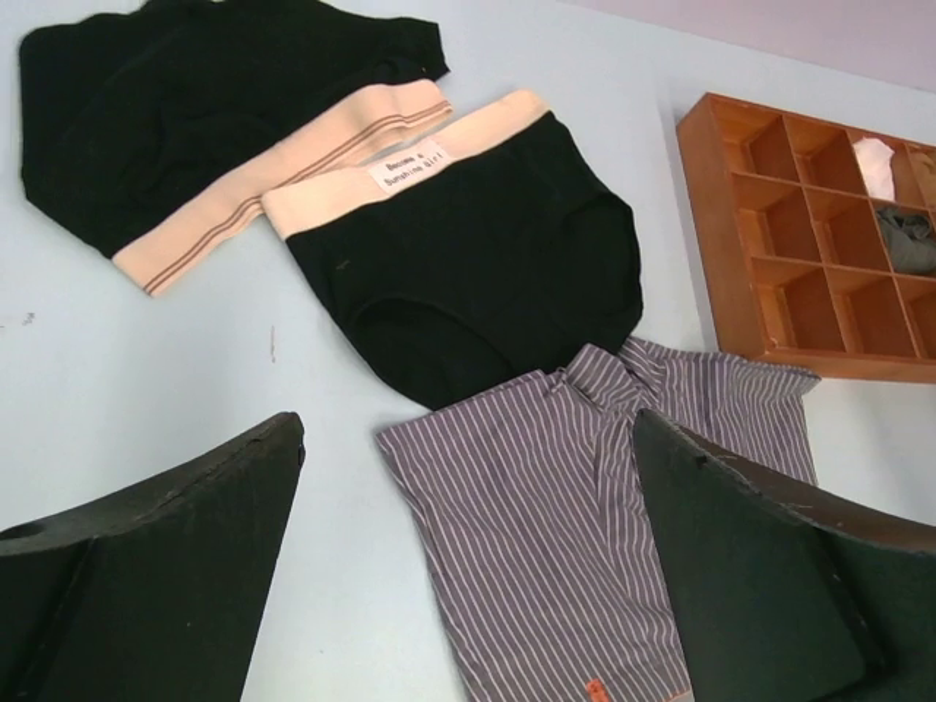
- Does the black cloth at (470, 281) measure under 4in across? (Y/N)
- N
- Relative to the striped cloth at (518, 476), is the black cloth at (470, 281) up or down in the image?
- up
